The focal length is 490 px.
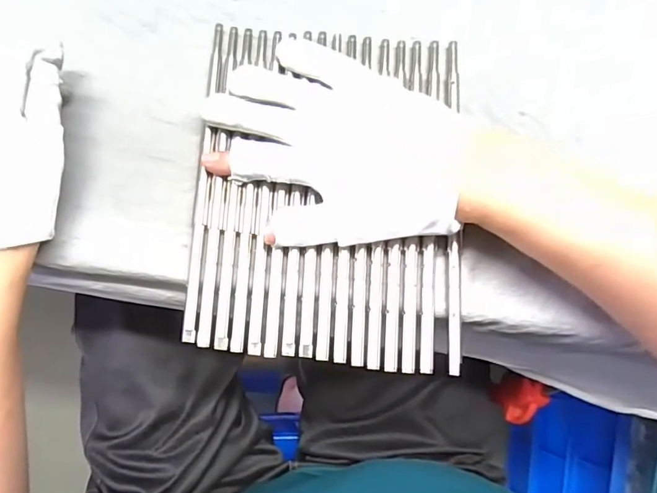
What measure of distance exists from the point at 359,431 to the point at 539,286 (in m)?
0.23

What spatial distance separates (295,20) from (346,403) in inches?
13.68

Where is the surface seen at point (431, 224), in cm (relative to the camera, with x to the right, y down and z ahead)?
(5.4, -1.2, 28.3)

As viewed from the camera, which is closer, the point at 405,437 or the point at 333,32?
the point at 333,32

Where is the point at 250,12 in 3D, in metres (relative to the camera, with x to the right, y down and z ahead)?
(-0.056, -0.162, 0.340)

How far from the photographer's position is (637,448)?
0.73 m

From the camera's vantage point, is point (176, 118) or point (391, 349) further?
point (391, 349)

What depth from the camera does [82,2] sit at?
324 mm

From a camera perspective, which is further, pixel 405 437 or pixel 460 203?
pixel 405 437

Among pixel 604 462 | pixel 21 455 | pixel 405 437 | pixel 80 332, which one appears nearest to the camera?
pixel 21 455

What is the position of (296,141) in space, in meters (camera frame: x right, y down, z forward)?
(-0.021, -0.063, 0.299)

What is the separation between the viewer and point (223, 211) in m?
0.30

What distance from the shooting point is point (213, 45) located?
32.8cm

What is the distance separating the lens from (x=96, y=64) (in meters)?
0.32

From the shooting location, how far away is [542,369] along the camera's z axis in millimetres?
409

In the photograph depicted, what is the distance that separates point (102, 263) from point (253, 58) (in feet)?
0.55

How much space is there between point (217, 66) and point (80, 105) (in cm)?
9.7

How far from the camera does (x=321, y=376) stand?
525mm

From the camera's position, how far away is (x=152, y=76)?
0.32 metres

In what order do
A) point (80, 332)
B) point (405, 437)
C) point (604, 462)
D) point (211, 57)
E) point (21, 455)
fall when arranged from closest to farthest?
point (21, 455)
point (211, 57)
point (80, 332)
point (405, 437)
point (604, 462)

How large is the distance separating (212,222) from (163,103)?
3.65 inches

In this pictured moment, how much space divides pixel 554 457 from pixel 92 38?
90.5 centimetres

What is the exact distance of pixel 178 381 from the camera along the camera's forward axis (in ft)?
1.36
